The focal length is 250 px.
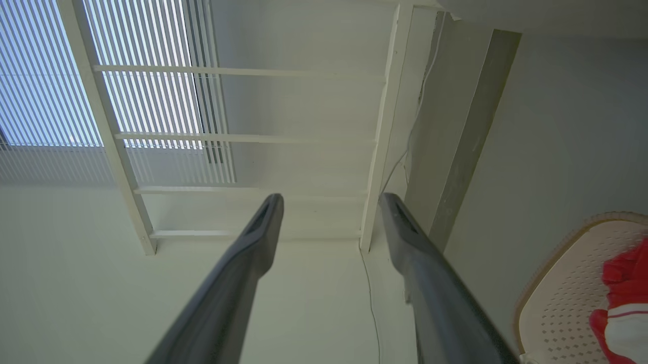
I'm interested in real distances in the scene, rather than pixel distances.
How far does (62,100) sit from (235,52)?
2.447ft

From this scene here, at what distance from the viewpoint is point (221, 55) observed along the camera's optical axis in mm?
865

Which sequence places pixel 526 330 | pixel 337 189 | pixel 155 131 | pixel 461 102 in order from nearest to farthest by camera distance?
pixel 526 330 < pixel 461 102 < pixel 155 131 < pixel 337 189

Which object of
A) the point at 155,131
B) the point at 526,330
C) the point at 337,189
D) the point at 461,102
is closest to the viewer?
the point at 526,330

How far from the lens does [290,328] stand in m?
0.914

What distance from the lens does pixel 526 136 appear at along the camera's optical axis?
1.732 ft

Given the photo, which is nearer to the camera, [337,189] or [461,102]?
[461,102]

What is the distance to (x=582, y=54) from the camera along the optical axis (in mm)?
405

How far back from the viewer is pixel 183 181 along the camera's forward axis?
42.12 inches

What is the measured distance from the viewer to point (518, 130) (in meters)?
0.549

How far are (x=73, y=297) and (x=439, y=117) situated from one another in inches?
57.83

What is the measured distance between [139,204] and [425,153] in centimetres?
103.1

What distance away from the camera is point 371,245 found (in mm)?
1026

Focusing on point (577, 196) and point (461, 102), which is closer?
point (577, 196)

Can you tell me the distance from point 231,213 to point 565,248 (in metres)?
0.987

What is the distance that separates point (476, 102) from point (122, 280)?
1.330 m

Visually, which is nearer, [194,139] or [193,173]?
[194,139]

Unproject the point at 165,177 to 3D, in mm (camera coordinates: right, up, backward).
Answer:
(-687, 20, -1059)

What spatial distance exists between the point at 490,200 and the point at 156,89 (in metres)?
1.053

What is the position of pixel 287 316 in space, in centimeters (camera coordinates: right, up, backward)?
(-13.8, -50.7, -92.5)

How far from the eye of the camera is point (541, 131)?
0.491 m

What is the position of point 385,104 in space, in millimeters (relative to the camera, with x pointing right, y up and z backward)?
(181, 226, -725)

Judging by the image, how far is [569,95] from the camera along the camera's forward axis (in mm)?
433
